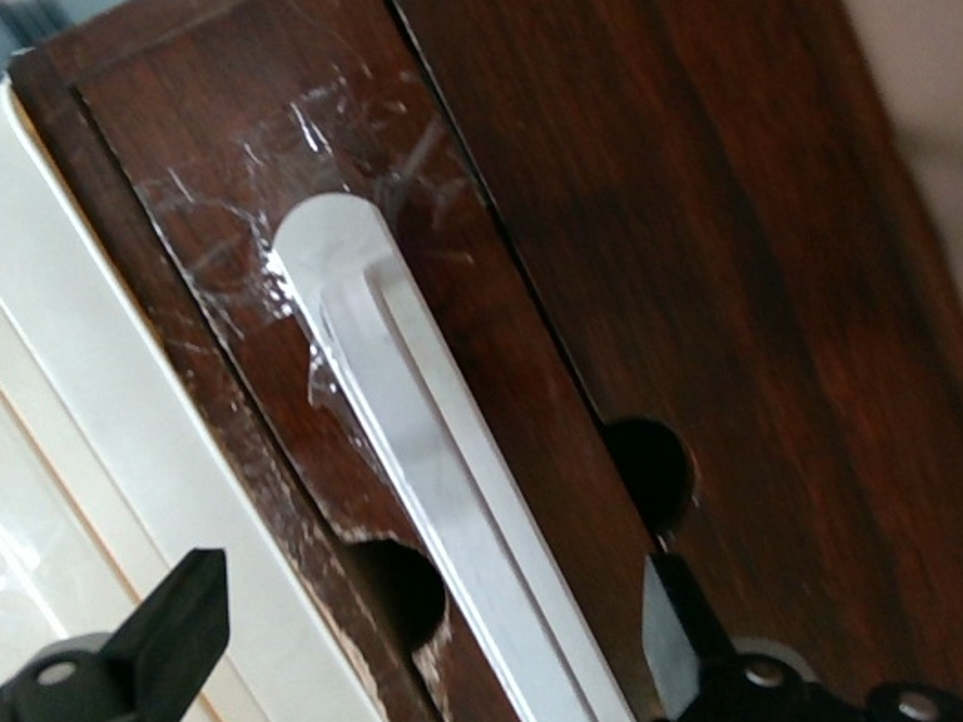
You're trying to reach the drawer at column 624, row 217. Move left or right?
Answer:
right
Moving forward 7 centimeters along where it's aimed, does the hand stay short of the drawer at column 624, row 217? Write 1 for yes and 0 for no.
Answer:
0
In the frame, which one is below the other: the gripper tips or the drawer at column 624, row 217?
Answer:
the gripper tips
